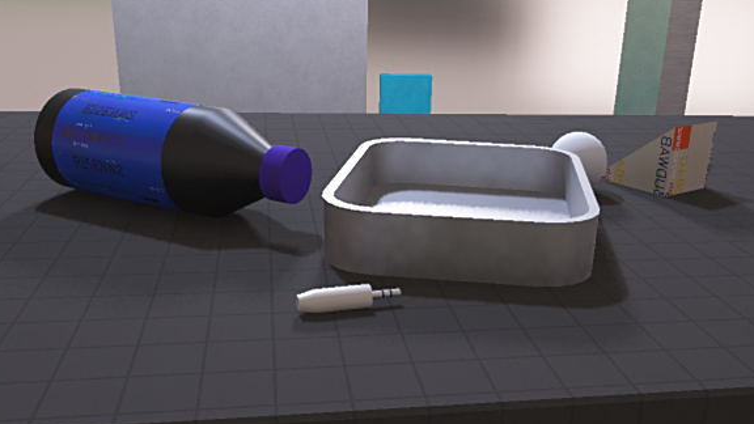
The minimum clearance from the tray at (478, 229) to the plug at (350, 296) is 1.2 inches.
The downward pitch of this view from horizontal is 17 degrees.
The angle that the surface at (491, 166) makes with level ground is 90 degrees.
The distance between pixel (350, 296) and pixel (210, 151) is 5.5 inches.
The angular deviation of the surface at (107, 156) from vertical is 5 degrees.
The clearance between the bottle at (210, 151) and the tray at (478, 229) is 0.6 inches.
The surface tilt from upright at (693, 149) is 0 degrees.
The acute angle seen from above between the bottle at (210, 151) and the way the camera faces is 61 degrees.
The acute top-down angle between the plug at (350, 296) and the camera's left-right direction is 18 degrees.
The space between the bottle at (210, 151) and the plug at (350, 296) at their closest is 3.8 inches.
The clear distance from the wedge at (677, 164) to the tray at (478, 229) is 2.6 inches.
